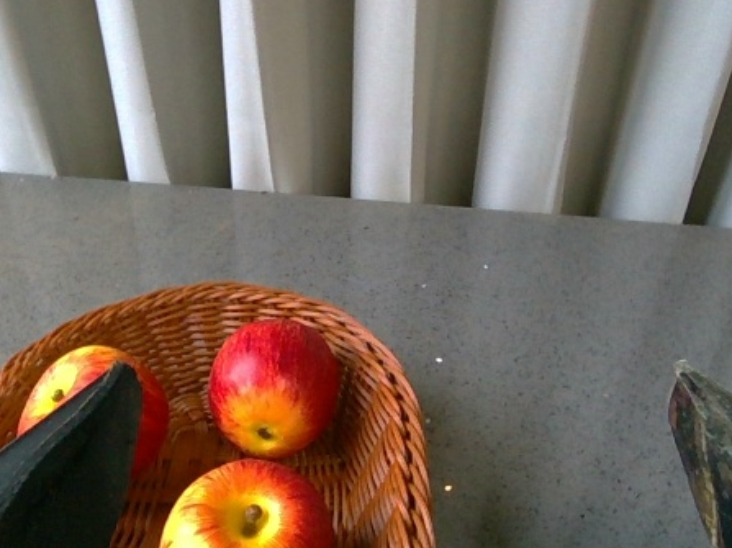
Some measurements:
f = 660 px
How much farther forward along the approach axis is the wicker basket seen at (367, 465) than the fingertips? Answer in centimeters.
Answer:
16.0 centimeters
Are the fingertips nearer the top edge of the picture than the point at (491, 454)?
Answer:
yes
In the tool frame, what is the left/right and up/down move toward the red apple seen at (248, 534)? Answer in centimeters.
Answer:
4.5 centimeters left; 15.8 centimeters down
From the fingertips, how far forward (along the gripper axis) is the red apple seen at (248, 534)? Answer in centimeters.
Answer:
8.9 centimeters
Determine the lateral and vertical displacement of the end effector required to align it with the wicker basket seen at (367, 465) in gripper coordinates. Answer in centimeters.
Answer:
0.6 centimeters right; 19.8 centimeters down
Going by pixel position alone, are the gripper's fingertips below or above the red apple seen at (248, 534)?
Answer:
above
